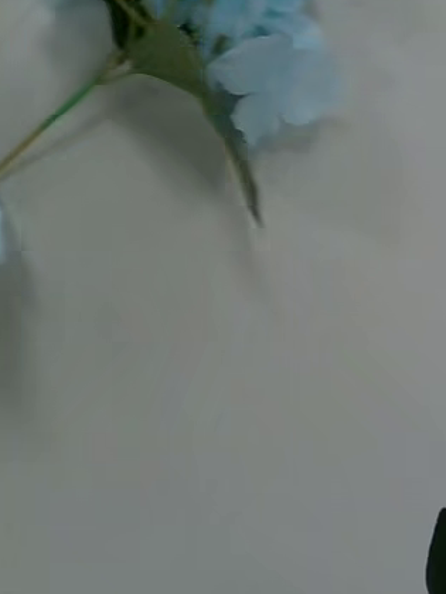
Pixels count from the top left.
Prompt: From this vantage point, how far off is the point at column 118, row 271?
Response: 11.9 inches

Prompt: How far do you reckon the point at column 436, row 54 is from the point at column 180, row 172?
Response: 5.6 inches

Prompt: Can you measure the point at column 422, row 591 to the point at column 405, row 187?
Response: 7.7 inches

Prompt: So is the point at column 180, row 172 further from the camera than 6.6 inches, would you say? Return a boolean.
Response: true

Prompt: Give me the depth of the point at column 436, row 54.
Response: 10.9 inches

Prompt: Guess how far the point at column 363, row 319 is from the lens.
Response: 11.3 inches

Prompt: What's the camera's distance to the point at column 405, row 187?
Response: 11.1 inches

